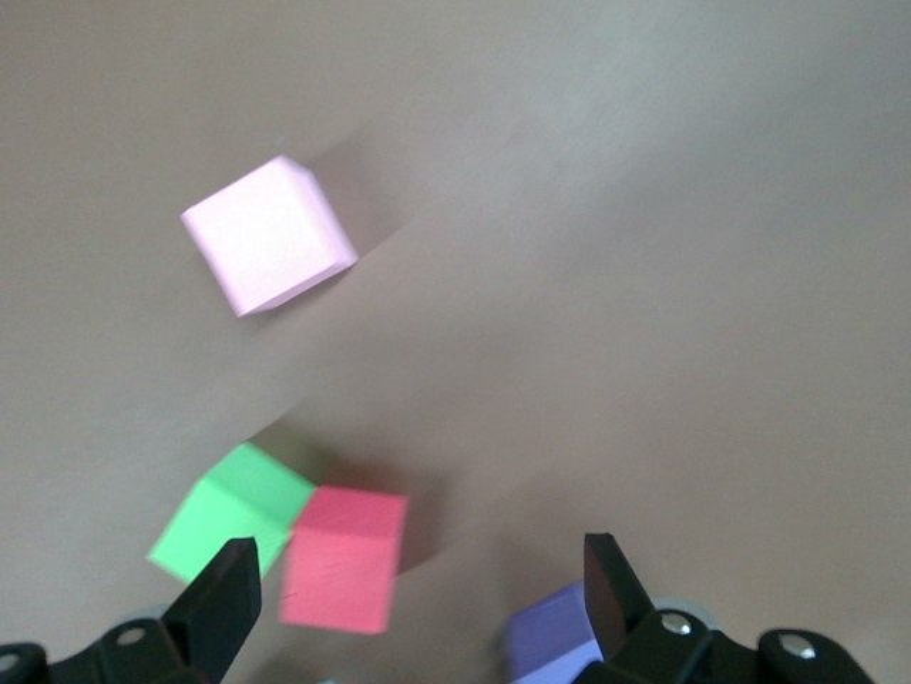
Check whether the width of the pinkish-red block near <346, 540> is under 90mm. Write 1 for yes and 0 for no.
1

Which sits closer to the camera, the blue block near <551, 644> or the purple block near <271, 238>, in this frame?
the purple block

